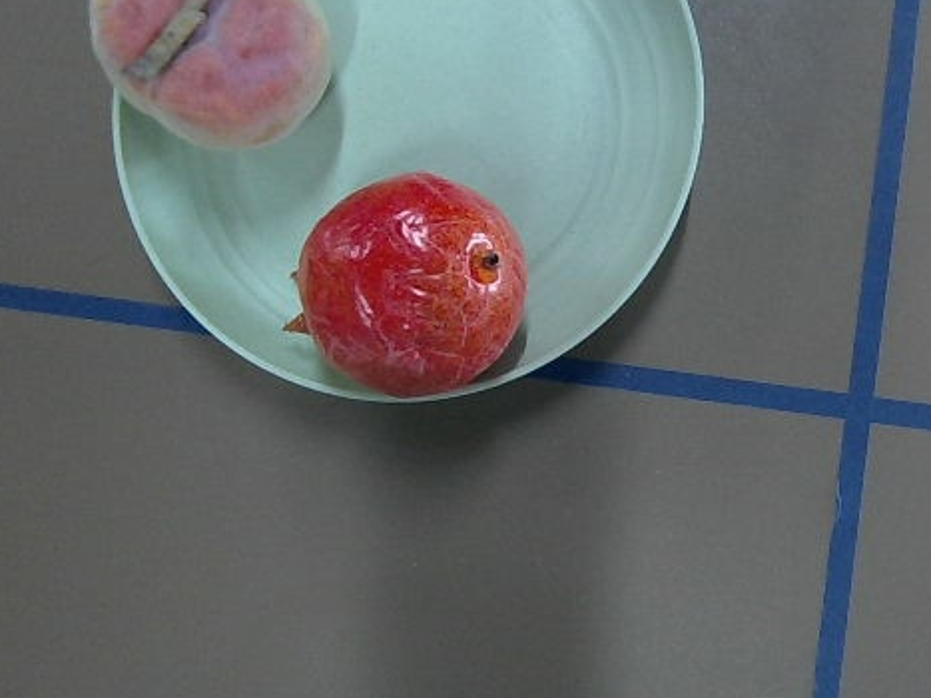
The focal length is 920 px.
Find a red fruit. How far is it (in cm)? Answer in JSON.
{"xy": [413, 268], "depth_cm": 30.5}
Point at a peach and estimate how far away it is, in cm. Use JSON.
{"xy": [208, 36], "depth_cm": 31.6}
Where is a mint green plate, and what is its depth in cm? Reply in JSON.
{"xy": [505, 8], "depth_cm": 38.2}
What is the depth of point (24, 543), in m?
0.382
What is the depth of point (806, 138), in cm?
37.8
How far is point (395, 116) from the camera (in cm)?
38.2
